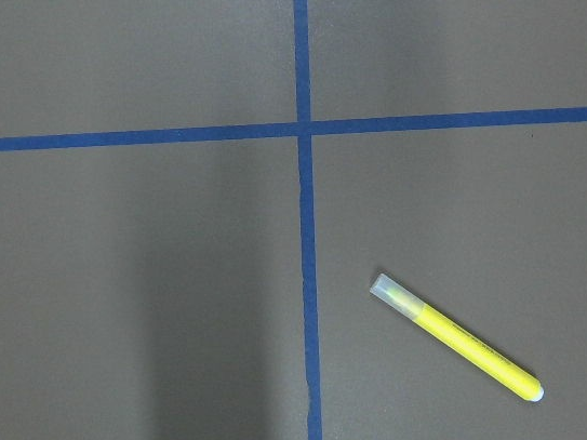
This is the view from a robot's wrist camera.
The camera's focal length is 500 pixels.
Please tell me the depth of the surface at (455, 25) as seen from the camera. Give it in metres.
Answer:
0.35
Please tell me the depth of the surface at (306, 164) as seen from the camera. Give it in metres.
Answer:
0.36
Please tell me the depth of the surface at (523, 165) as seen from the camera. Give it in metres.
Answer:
0.35
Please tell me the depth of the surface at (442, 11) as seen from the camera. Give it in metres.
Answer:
0.35
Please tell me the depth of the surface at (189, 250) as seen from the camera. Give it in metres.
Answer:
0.37
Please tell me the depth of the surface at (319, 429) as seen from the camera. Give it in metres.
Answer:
0.36
